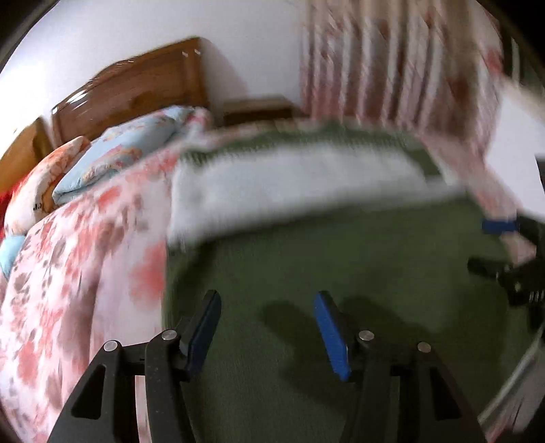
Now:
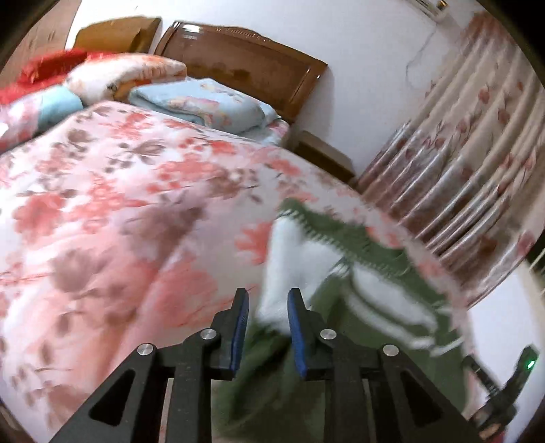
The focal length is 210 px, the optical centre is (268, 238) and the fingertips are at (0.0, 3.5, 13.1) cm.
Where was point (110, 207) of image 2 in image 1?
[50, 328]
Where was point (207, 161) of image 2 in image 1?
[95, 225]
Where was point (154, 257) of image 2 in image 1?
[80, 352]
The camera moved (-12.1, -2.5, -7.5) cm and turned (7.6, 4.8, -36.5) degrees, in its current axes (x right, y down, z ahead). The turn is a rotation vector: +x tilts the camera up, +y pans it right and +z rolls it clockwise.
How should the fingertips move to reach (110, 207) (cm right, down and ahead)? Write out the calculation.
Match in image 1: (50, 328)
Lens distortion: too large to triangulate
Estimated depth ≈ 17.3 cm
Right of the camera ≈ -16.6 cm
Down from the camera ≈ -3.3 cm
From the fingertips = (right, down, depth) - fingertips = (-16.6, -3.3, 17.3) - (0.0, 3.5, 13.1) = (-16.6, -6.8, 4.2) cm
Between the fingers? no
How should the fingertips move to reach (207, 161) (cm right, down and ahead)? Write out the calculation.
Match in image 1: (95, 225)
Lens distortion: too large to triangulate
Estimated depth ≈ 28.2 cm
Right of the camera ≈ -8.8 cm
Down from the camera ≈ -11.1 cm
From the fingertips = (right, down, depth) - fingertips = (-8.8, -11.1, 28.2) - (0.0, 3.5, 13.1) = (-8.8, -14.6, 15.1) cm
Between the fingers? no
